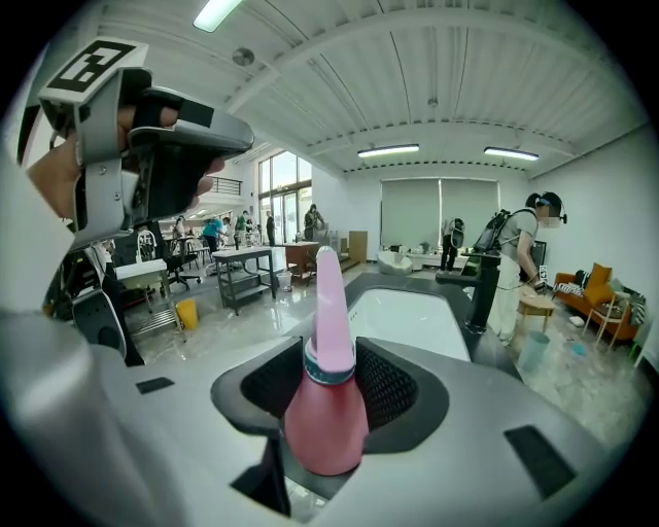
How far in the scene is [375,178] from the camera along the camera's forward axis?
166.99 inches

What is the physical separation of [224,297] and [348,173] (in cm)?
471.8

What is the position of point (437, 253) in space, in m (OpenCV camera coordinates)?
(3.174, -0.266, 4.098)

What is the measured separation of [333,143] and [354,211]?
2345mm

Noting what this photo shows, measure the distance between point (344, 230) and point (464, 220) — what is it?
3.687 meters

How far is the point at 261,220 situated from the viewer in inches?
255.62

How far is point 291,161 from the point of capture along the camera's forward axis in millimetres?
5215

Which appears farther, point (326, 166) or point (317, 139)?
point (326, 166)

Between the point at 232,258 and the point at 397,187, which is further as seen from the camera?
the point at 397,187

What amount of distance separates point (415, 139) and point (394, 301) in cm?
351.6

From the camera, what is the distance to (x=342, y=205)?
16.023ft

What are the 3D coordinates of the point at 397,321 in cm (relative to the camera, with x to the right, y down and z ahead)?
(20.1, 17.6, 42.6)

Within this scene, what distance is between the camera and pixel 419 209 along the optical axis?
404.4 centimetres

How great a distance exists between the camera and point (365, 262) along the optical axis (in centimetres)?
492.0

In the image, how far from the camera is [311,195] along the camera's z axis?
17.287 feet

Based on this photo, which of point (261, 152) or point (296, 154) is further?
point (261, 152)

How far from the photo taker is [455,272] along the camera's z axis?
12.097ft

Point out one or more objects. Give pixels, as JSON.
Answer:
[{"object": "spray bottle", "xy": [323, 407]}]
